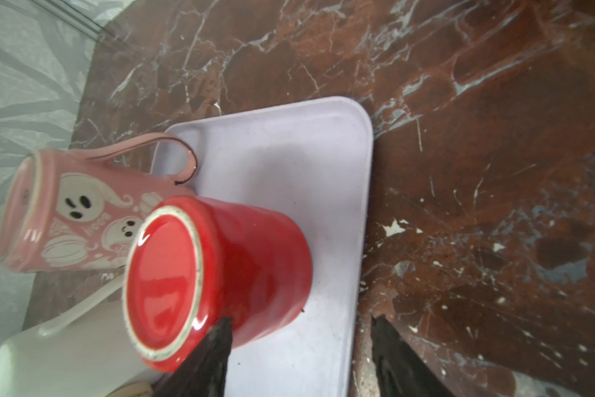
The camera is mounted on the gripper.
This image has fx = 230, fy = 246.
<question>Judging by the photo, is the mug at (x=78, y=205) left of the gripper fingertips or right of them?
(a) right
(b) left</question>
<answer>b</answer>
<question>The tray at (x=285, y=159) is the destination. Which way should the mug at (x=78, y=205) be pushed: left or right?
(a) right
(b) left</question>
<answer>a</answer>
<question>would the gripper's fingertips end up short of the mug at (x=78, y=205) after going 14 cm forward?
(a) No
(b) Yes</question>
<answer>a</answer>
